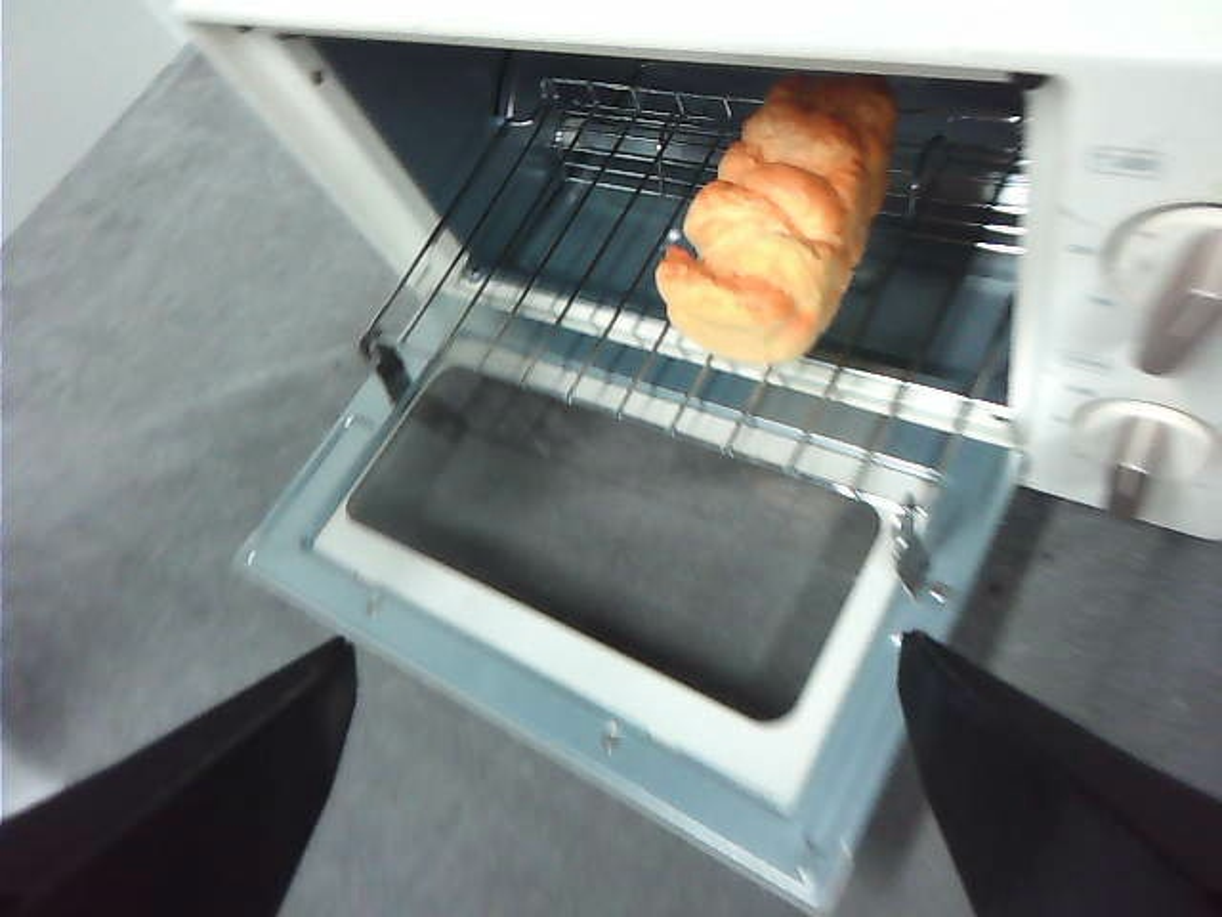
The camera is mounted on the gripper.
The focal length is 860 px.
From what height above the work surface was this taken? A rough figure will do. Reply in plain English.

The lens's height over the work surface is 0.32 m.

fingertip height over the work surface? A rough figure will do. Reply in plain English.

To bring its tips level with the work surface, the hand must descend 0.21 m.

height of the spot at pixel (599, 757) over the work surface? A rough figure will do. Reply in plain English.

The spot at pixel (599, 757) is 0.04 m above the work surface.

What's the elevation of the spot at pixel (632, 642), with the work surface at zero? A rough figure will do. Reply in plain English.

Measured up from the work surface, the spot at pixel (632, 642) is at 0.00 m.

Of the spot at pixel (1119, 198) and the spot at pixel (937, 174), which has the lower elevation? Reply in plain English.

The one that's lower is the spot at pixel (937, 174).

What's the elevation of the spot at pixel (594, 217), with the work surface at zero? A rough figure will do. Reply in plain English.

Measured up from the work surface, the spot at pixel (594, 217) is at 0.02 m.

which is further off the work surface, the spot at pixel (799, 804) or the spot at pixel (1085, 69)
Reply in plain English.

Of the spot at pixel (799, 804) and the spot at pixel (1085, 69), the spot at pixel (1085, 69) is higher.

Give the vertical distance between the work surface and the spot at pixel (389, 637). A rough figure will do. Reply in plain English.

Measured up from the work surface, the spot at pixel (389, 637) is at 0.04 m.

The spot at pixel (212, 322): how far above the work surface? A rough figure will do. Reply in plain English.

The spot at pixel (212, 322) is 0.00 m above the work surface.

